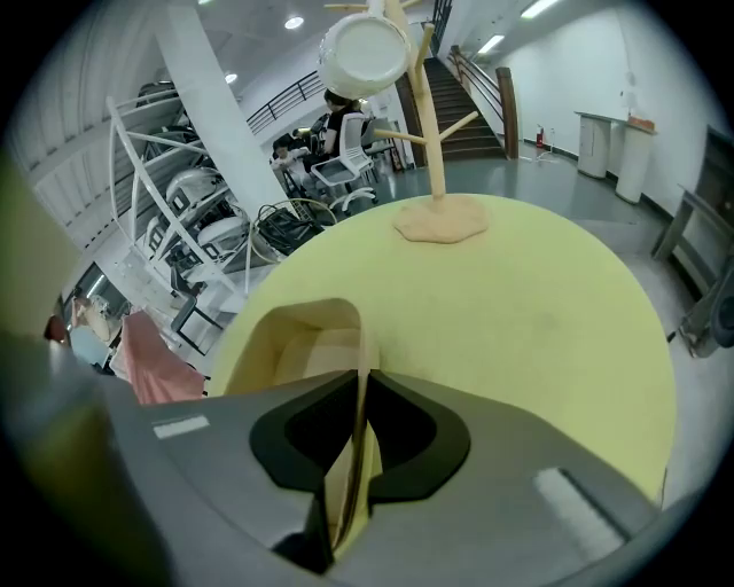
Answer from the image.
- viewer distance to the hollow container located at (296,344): 17 cm.
